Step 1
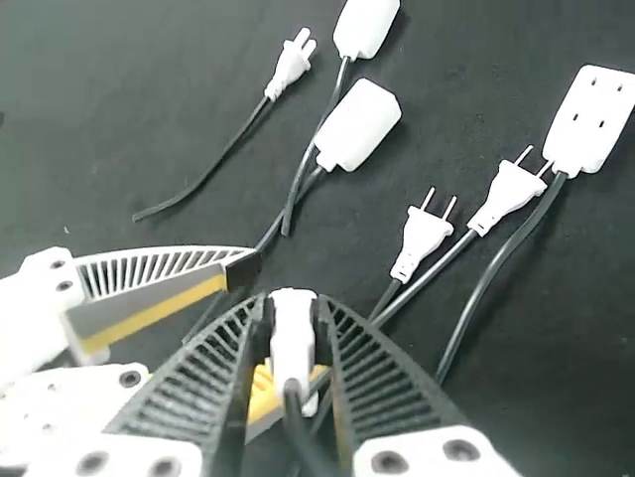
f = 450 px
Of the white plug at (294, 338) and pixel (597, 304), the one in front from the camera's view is the white plug at (294, 338).
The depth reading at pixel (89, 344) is 15.8 cm.
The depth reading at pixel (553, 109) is 22.9 cm.
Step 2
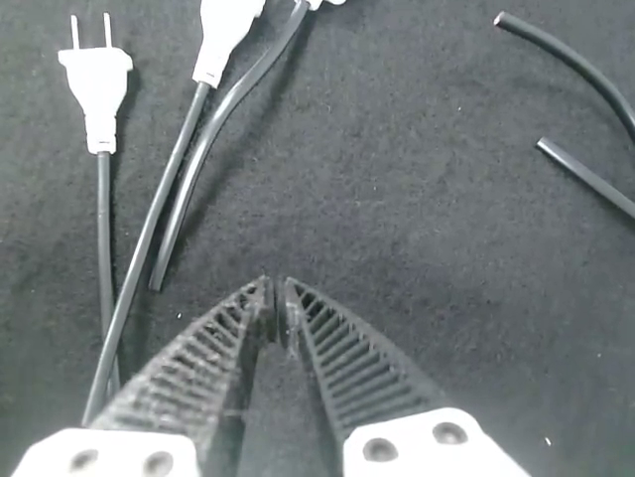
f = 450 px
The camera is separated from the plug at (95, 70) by 16.8 cm.
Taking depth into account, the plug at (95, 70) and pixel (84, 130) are 2.4 cm apart.
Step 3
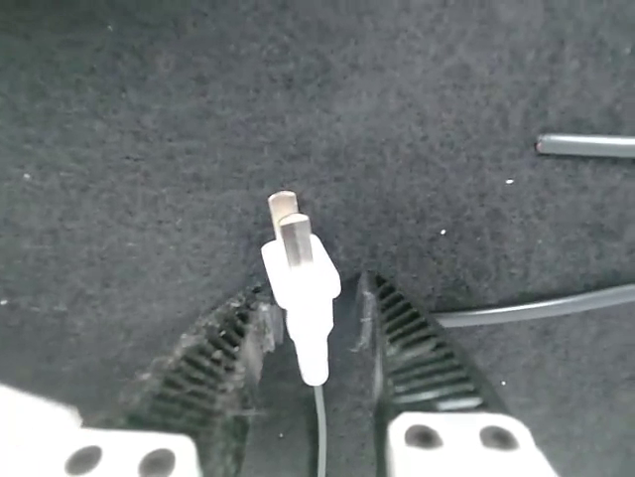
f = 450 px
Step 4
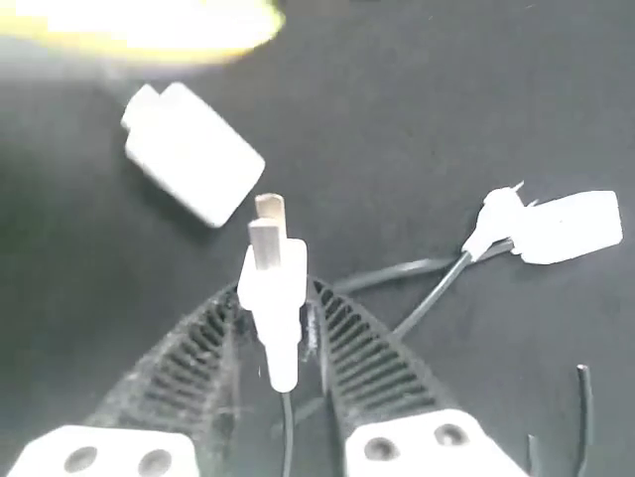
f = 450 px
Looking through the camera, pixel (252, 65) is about 20.4 cm away.
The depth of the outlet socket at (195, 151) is 17.8 cm.
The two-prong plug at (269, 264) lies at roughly 11.0 cm from the camera.
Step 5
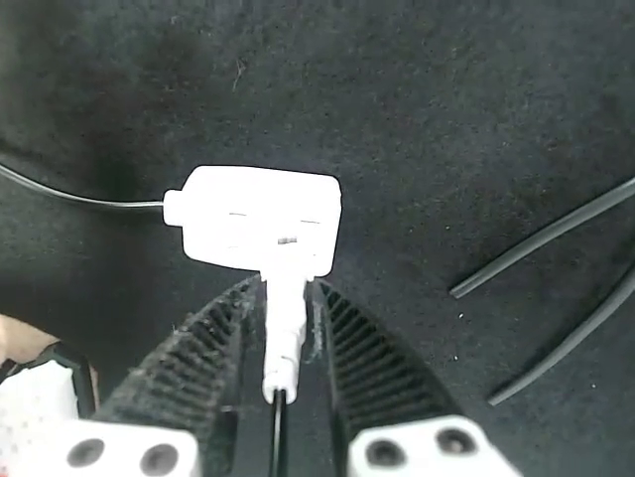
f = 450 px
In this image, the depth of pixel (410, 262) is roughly 15.9 cm.
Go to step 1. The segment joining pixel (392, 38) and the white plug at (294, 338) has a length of 21.9 cm.
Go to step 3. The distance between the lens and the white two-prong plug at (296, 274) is 10.5 cm.
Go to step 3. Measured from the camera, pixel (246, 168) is 10.3 cm away.
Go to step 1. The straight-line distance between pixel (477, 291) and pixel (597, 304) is 4.9 cm.
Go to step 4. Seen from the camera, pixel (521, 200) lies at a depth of 24.2 cm.
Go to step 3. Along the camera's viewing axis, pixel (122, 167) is 10.0 cm out.
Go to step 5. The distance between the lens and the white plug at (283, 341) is 11.5 cm.
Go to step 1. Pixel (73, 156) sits 33.3 cm from the camera.
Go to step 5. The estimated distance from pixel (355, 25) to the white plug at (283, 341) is 8.9 cm.
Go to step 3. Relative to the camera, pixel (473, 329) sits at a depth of 12.8 cm.
